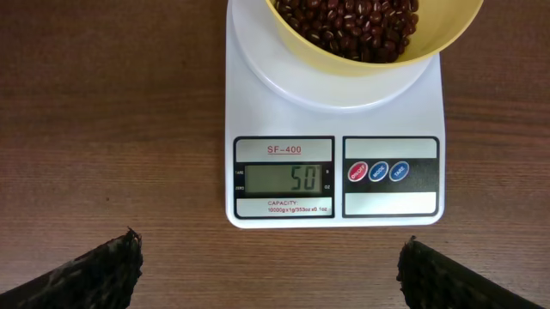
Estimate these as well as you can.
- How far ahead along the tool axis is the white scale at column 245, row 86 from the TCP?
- about 12.1 cm
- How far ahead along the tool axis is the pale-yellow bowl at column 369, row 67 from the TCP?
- about 6.7 cm
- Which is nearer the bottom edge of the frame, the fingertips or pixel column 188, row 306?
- pixel column 188, row 306
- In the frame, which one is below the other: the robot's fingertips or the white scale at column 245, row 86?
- the robot's fingertips
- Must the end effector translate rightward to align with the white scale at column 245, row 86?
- no
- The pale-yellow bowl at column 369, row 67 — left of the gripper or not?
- no
